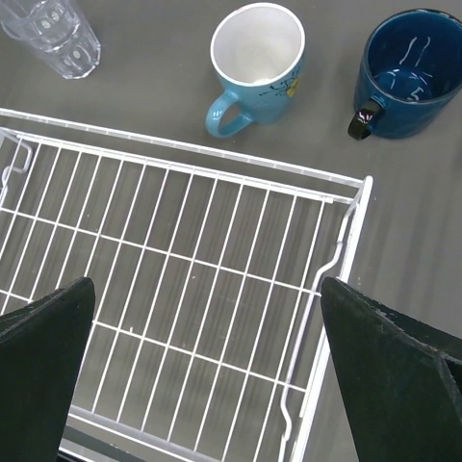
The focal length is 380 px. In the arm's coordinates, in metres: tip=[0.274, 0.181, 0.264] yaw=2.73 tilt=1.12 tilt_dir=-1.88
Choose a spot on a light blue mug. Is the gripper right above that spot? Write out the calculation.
Light blue mug: pixel (258, 42)
Where the gripper would land: (257, 309)
Error right in the image ≈ 0.013 m
Error up in the image ≈ 0.255 m
Image right, in the arm's axes = (cos(yaw), sin(yaw)) = (cos(2.73), sin(2.73)) = (-0.916, 0.400)
Image up, in the arm's axes = (-sin(yaw), cos(yaw)) = (-0.400, -0.916)
Move = error right × image right + error up × image up = 0.013 × (-0.916, 0.400) + 0.255 × (-0.400, -0.916) = (-0.114, -0.228) m
Target = tip + move = (0.274, 0.181) + (-0.114, -0.228) = (0.160, -0.047) m
Length of the move = √((-0.114)² + (-0.228)²) = 0.255 m
Lined up (within 0.02 m)? 0.255 ≥ 0.02, so no
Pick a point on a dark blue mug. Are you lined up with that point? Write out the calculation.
Dark blue mug: pixel (421, 53)
Where the gripper would land: (257, 309)
Error right in the image ≈ 0.166 m
Error up in the image ≈ 0.239 m
Image right, in the arm's axes = (cos(yaw), sin(yaw)) = (cos(2.73), sin(2.73)) = (-0.916, 0.400)
Image up, in the arm's axes = (-sin(yaw), cos(yaw)) = (-0.400, -0.916)
Move = error right × image right + error up × image up = 0.166 × (-0.916, 0.400) + 0.239 × (-0.400, -0.916) = (-0.248, -0.153) m
Target = tip + move = (0.274, 0.181) + (-0.248, -0.153) = (0.026, 0.028) m
Length of the move = √((-0.248)² + (-0.153)²) = 0.291 m
Lined up (within 0.02 m)? 0.291 ≥ 0.02, so no
